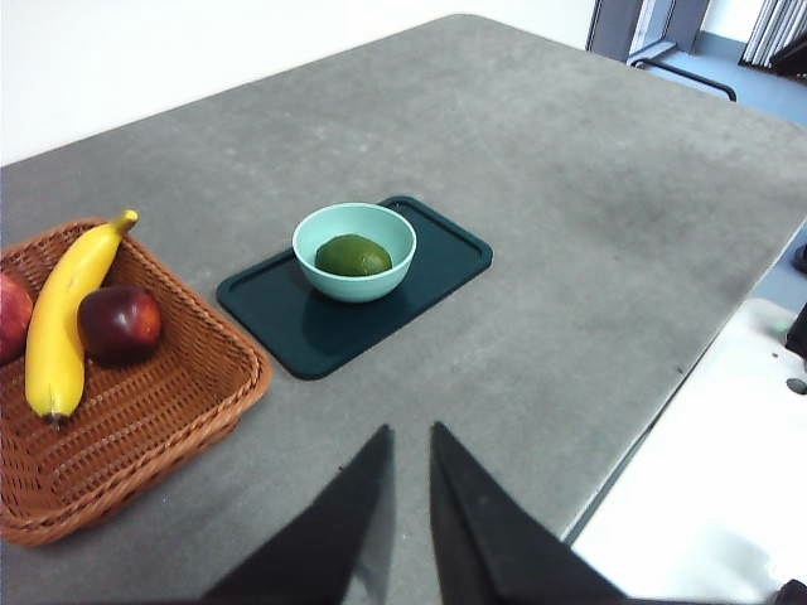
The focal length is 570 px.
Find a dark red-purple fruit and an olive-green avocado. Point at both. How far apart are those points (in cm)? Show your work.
Dark red-purple fruit: pixel (120, 324), depth: about 46.3 cm
Olive-green avocado: pixel (352, 255), depth: about 56.0 cm
Difference across the image: about 18.7 cm
Depth difference = 56.0 - 46.3 = 9.7 cm
Distance = sqrt(difference across the image^2 + depth difference^2) = sqrt(18.7^2 + 9.7^2) = 21.1 cm
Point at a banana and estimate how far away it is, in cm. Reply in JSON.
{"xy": [69, 316], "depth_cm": 48.2}
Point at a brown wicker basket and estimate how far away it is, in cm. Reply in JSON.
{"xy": [151, 402], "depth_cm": 47.3}
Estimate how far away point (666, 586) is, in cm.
39.4
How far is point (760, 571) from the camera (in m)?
0.40
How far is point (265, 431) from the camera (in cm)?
46.9
